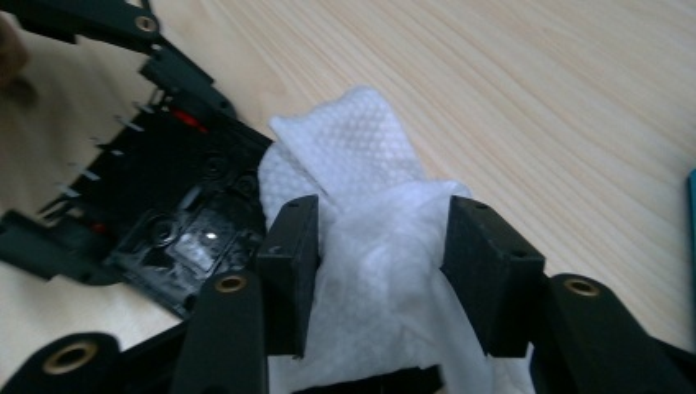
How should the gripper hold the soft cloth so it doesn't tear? Gently, without yanking it
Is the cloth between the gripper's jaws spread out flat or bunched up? Bunched up and creased
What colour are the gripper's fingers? The gripper's fingers are black.
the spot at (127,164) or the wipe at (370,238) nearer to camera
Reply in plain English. From the camera's viewpoint, the closer of the spot at (127,164) and the wipe at (370,238) is the wipe at (370,238).
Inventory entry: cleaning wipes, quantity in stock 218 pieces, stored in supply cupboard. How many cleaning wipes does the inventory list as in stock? 218 pieces
